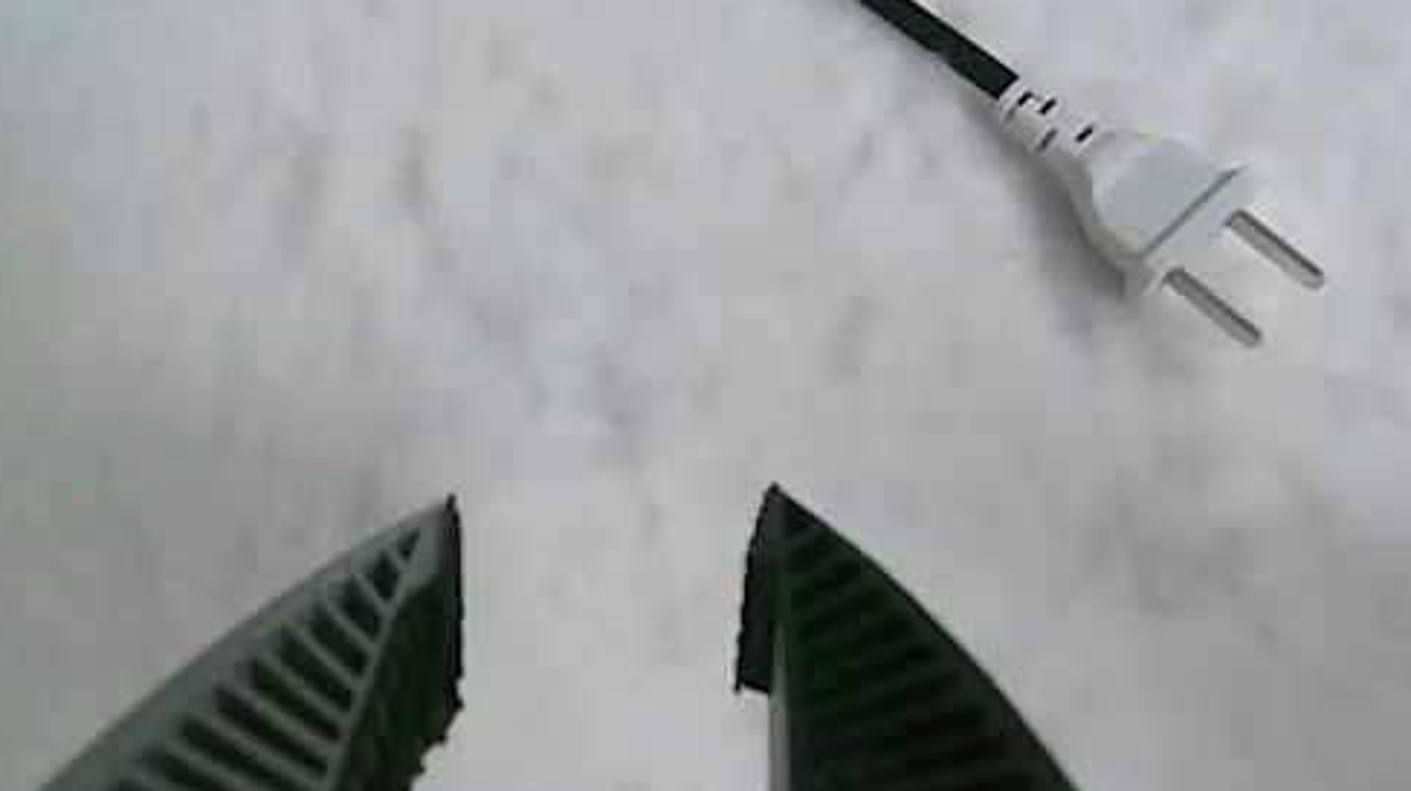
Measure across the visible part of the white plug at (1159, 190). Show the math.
Actual size ≈ 2.2 cm
Endpoints: (1124, 276), (1180, 142)
Apparent size = √((1180 - 1124)² + (276 - 142)²) = 145 px
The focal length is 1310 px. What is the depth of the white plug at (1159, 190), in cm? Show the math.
Depth = focal length × actual size / apparent size = 1310 × 2.2 / 145 = 19.9 cm
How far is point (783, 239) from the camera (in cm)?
21.1
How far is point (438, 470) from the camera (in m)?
0.208
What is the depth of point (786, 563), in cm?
11.6
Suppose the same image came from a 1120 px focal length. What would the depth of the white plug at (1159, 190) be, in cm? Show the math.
Depth = focal length × actual size / apparent size = 1120 × 2.2 / 145 = 17.0 cm
